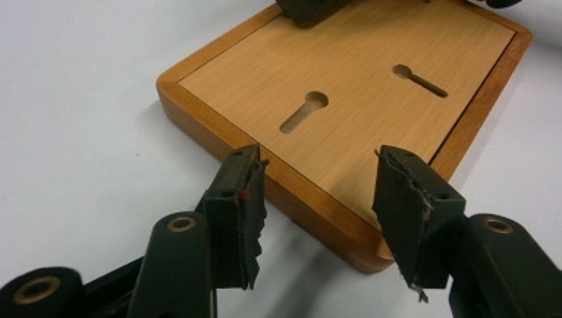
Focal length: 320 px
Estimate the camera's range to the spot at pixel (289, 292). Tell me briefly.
The spot at pixel (289, 292) sits about 11.3 centimetres away.
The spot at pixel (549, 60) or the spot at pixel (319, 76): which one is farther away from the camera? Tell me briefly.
The spot at pixel (549, 60) is the more distant one.
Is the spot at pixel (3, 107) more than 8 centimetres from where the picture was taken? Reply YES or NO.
YES
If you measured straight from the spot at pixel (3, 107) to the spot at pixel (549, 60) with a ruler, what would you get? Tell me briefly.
Approximately 30.5 centimetres.
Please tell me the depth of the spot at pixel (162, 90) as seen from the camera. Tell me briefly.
The spot at pixel (162, 90) sits about 13.2 centimetres away.
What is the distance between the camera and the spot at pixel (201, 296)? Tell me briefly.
Estimated at 5.0 centimetres.
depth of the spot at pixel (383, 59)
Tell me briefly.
Close to 15.1 centimetres.
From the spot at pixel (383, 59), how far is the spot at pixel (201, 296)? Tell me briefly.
I get 13.8 centimetres.
